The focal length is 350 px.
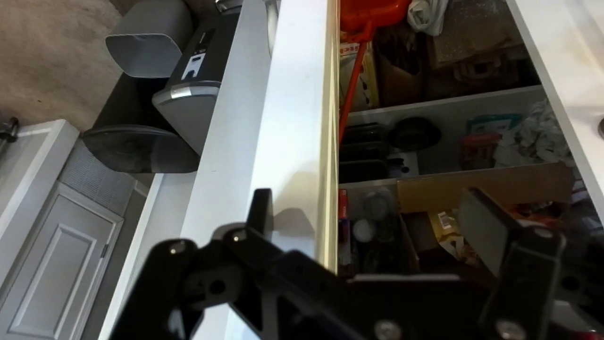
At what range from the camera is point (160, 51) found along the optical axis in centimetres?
129.0

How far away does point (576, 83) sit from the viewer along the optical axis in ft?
2.148

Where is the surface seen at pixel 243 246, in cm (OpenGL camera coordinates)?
(-1.9, -2.4, -11.0)

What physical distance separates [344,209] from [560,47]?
0.629 metres

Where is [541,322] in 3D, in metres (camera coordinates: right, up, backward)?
(0.049, -0.031, -0.072)

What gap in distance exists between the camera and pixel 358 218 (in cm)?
111.8

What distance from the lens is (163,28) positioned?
1232mm

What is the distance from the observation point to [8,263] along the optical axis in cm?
173.8

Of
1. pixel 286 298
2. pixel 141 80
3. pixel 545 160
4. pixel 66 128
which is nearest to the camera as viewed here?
pixel 286 298

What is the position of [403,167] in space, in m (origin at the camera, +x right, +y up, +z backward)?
(0.376, 0.013, -1.310)

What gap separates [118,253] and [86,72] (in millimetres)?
1269

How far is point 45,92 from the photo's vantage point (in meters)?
1.874

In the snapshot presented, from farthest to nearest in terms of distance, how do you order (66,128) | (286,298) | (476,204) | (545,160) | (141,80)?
(66,128) → (141,80) → (545,160) → (476,204) → (286,298)

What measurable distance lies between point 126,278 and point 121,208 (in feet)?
4.169

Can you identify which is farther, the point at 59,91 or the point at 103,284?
the point at 103,284

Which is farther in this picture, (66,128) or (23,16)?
(66,128)

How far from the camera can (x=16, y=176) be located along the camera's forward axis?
1.923 metres

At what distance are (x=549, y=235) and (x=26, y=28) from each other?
203.7 cm

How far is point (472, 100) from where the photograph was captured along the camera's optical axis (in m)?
1.150

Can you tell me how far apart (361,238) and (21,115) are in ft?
7.041

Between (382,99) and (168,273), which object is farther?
(382,99)

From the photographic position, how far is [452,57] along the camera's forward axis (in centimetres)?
114.7

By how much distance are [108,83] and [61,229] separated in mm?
923
